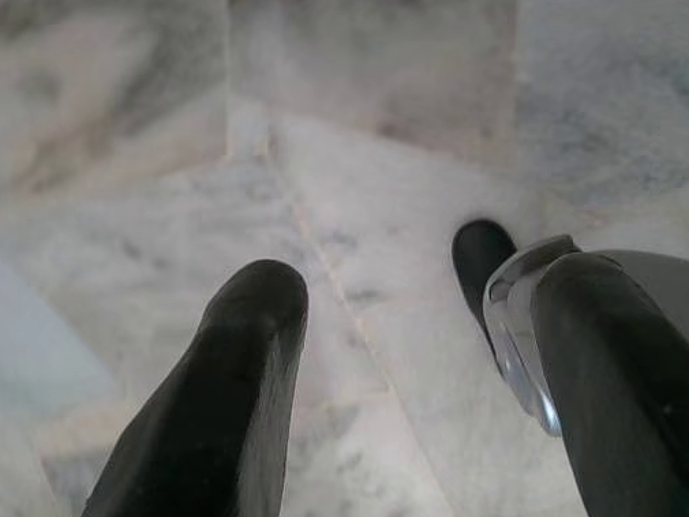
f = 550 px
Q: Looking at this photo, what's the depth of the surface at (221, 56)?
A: About 61.5 centimetres.
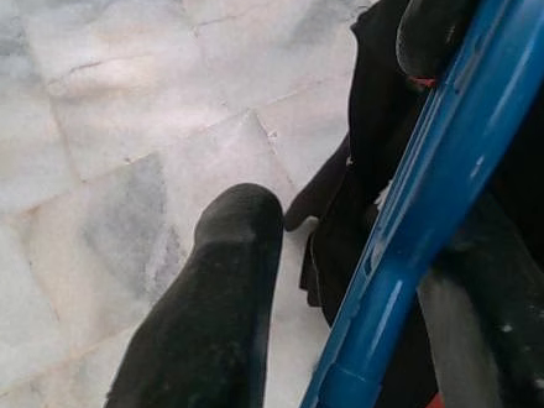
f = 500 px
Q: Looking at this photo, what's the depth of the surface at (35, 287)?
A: About 82.2 centimetres.
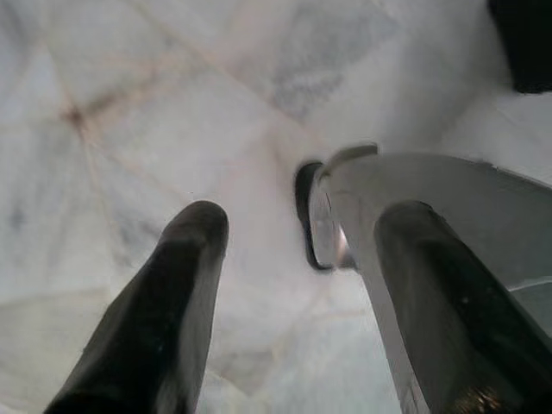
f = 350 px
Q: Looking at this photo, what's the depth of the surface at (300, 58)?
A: About 60.3 centimetres.
